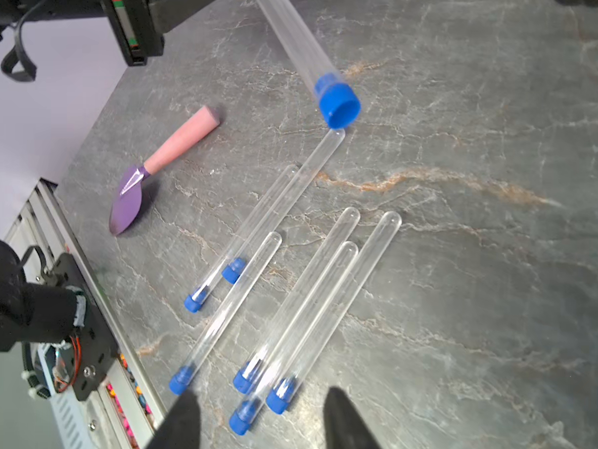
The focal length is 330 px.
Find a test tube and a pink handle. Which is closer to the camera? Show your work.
Test tube: pixel (238, 293), depth ≈ 29.7 cm
Pink handle: pixel (199, 126), depth ≈ 37.4 cm
Comparison: 29.7 < 37.4
Closer: test tube
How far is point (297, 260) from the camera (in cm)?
28.0
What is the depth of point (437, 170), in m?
0.24
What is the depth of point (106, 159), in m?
0.51
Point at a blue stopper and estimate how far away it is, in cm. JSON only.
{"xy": [179, 384], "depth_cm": 29.4}
